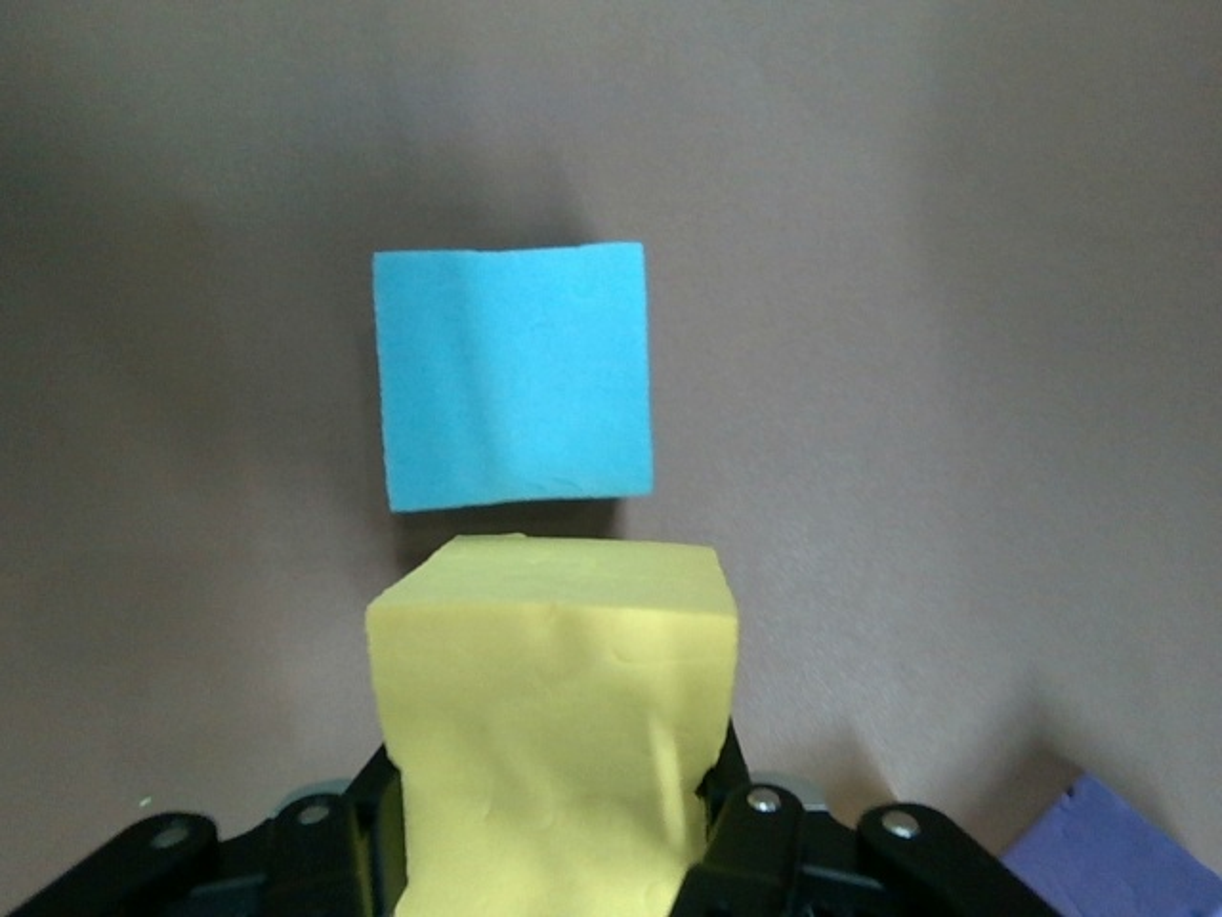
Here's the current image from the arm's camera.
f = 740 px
check: width of the sky blue block @ (510, 352) < 4 inches? Format: JSON
Answer: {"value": true}
Can you estimate how far the yellow block @ (554, 673) is from the purple block @ (1096, 860) (inches)? Format: JSON
Answer: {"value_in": 8.0}
Compare the depth of the sky blue block @ (510, 352) and the yellow block @ (554, 673). Which is farther? Format: JSON
Answer: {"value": "sky blue block"}
